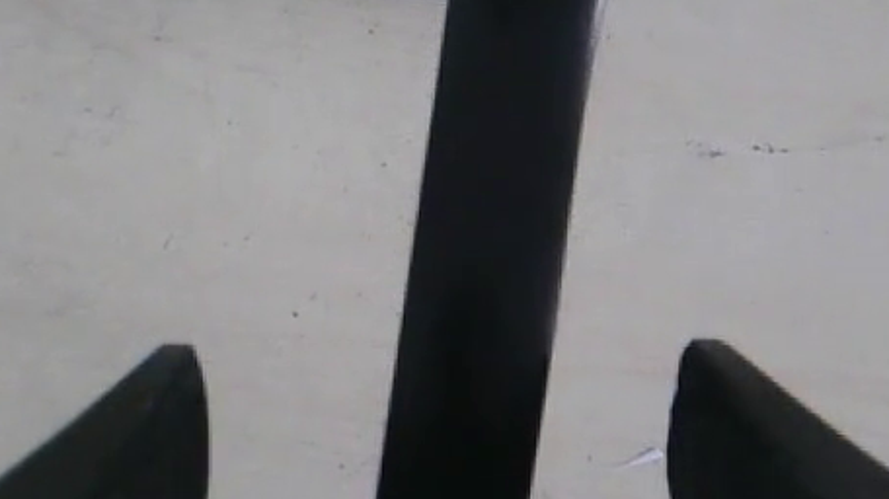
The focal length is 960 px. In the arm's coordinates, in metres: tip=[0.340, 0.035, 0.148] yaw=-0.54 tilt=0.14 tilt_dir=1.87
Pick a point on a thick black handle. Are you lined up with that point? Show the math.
Thick black handle: at (486, 312)
Where the gripper would land: (439, 408)
Offset right in the image ≈ 0.005 m
Offset up in the image ≈ 0.017 m
Image right, in the arm's axes = (cos(yaw), sin(yaw)) = (cos(-0.54), sin(-0.54)) = (0.858, -0.514)
Image up, in the arm's axes = (-sin(yaw), cos(yaw)) = (0.514, 0.858)
Move = offset right × image right + offset up × image up = 0.005 × (0.858, -0.514) + 0.017 × (0.514, 0.858) = (0.013, 0.012) m
Target = tip + move = (0.340, 0.035) + (0.013, 0.012) = (0.353, 0.047) m
Length of the move = √(0.013² + 0.012²) = 0.018 m
Lined up (within 0.02 m)? 0.018 < 0.02, so yes
